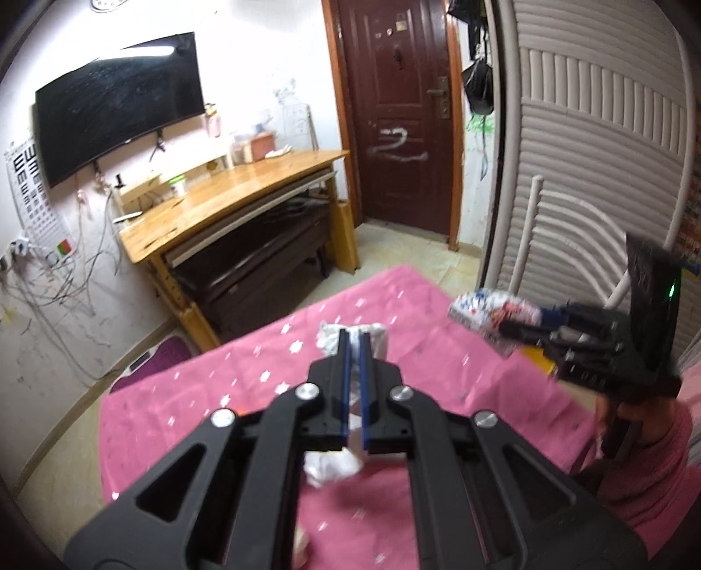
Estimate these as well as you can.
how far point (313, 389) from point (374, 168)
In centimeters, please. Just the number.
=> 200.0
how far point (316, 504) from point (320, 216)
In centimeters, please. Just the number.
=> 135.3
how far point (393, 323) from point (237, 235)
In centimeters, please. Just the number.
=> 112.1
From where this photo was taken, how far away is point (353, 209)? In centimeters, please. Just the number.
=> 215.6
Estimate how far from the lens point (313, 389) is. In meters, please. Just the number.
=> 0.079
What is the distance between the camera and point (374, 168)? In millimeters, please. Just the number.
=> 1886
